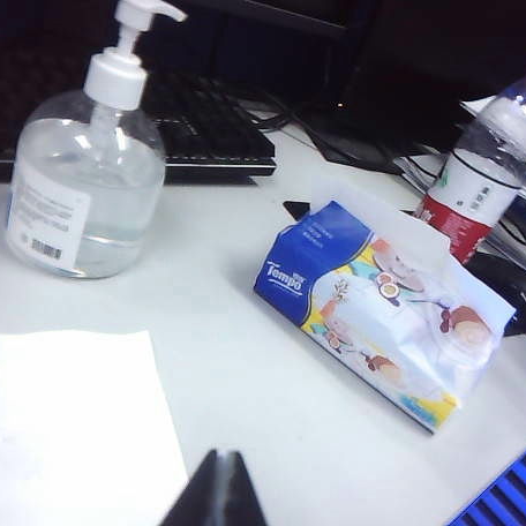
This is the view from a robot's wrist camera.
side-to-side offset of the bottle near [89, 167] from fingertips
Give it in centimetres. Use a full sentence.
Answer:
Seen from the wrist camera, the bottle near [89, 167] is offset from the fingertips by 9.5 centimetres to the left.
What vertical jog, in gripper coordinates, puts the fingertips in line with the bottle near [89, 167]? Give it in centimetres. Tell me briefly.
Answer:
It's 2.1 centimetres down.
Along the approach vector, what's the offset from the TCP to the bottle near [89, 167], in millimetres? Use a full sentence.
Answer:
Moving straight along its axis, the tool tip reaches the level of the bottle near [89, 167] after 209 millimetres.
